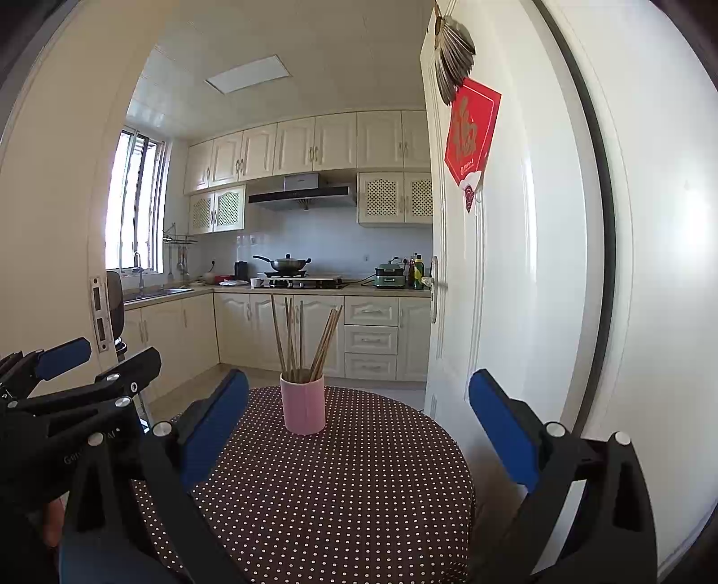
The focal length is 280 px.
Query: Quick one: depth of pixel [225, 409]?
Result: about 9.1 centimeters
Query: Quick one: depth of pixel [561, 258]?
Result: about 30.2 centimeters
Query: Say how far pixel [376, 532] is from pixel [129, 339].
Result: about 175.2 centimeters
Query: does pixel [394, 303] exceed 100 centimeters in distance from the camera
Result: yes
